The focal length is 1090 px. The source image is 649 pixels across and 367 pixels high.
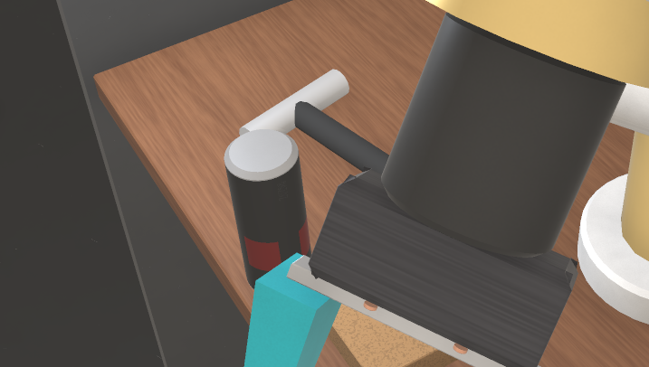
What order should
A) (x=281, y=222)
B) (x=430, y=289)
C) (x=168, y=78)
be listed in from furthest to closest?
(x=168, y=78) → (x=281, y=222) → (x=430, y=289)

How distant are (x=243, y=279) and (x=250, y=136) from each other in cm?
13.7

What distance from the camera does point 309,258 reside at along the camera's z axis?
398 mm

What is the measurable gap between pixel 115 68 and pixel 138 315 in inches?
31.25

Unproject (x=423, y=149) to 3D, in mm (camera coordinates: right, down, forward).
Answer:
(31, -11, 346)

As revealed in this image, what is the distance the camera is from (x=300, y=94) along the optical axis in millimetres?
985

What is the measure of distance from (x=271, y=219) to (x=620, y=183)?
0.932 ft

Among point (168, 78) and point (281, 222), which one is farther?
point (168, 78)

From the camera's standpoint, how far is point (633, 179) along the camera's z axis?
2.551 ft

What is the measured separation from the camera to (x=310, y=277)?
38.7 cm

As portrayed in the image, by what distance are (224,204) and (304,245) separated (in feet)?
0.419

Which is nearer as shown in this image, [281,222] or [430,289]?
[430,289]

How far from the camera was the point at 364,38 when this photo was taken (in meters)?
1.082

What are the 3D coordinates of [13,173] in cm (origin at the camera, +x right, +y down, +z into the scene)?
(-58.6, -2.0, 206.8)

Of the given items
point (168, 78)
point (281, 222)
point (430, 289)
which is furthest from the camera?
point (168, 78)

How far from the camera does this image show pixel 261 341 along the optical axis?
0.384 m

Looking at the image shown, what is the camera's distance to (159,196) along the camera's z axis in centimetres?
121.3

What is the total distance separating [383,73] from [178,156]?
8.37 inches

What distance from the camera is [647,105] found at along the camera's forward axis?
694 millimetres

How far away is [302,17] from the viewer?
111.6cm

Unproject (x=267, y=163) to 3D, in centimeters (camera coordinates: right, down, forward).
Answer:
(-4.0, -1.4, 76.4)

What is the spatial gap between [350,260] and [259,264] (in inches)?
17.85
